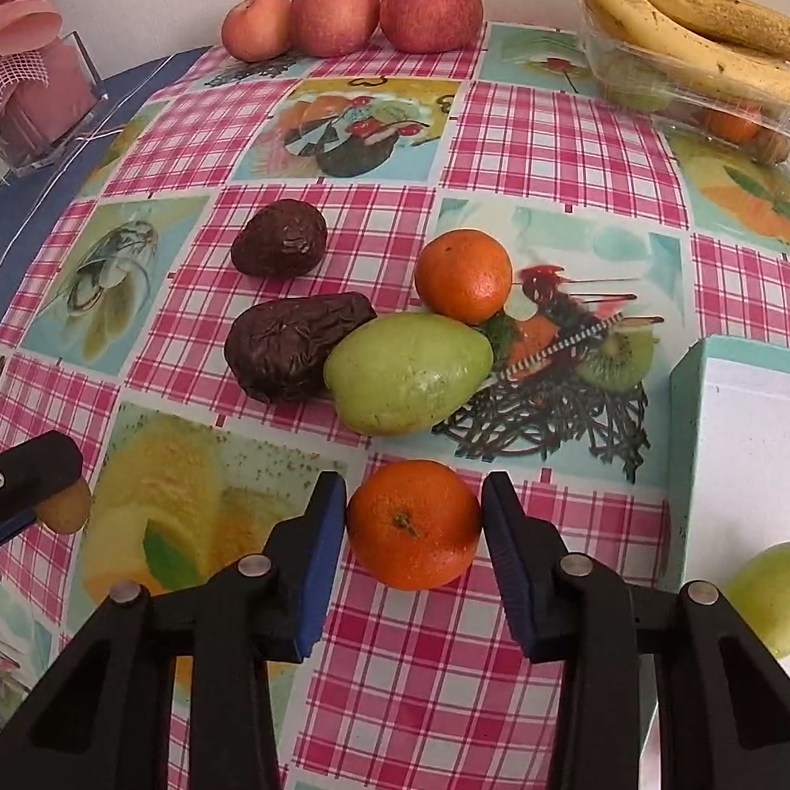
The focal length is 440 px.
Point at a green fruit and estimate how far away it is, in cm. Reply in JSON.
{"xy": [401, 373], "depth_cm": 11.9}
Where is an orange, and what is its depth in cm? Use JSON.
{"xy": [413, 523], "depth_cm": 10.3}
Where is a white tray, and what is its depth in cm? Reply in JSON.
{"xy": [767, 488], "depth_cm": 11.7}
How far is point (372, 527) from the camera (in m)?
0.10
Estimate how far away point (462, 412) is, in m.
0.15
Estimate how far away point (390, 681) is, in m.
0.11
